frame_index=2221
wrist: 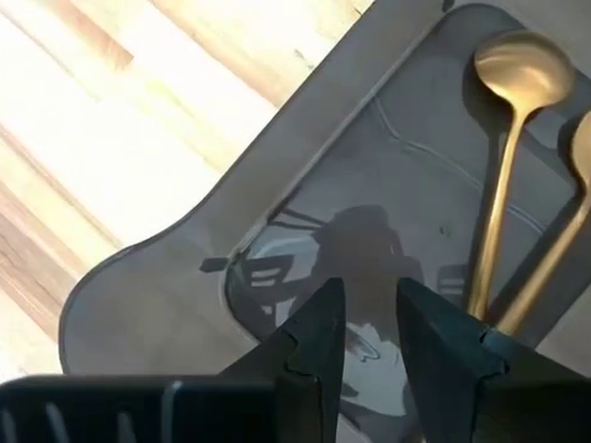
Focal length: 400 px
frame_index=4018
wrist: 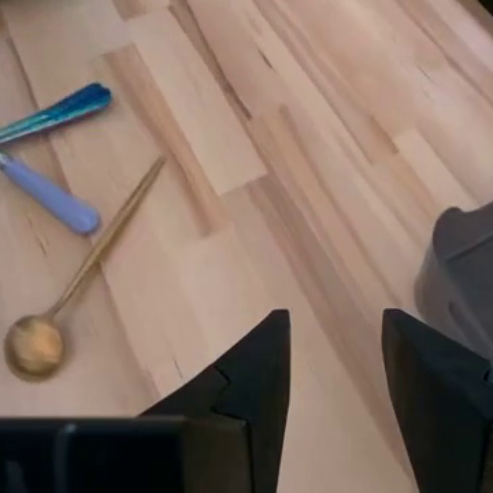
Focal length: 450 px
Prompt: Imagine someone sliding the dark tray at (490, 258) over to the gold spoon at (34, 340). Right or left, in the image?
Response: Left.

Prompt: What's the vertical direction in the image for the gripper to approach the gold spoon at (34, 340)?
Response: Down.

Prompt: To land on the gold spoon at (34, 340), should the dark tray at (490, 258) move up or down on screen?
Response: Down.

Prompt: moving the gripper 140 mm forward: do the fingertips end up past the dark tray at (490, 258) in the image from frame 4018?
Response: No.

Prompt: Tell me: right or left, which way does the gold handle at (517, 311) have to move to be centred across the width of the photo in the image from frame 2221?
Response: Left.

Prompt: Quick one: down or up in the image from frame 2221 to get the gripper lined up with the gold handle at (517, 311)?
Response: Down.

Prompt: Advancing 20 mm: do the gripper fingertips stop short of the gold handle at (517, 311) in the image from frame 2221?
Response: Yes.

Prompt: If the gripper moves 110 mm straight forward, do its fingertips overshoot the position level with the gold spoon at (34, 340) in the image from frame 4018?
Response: No.

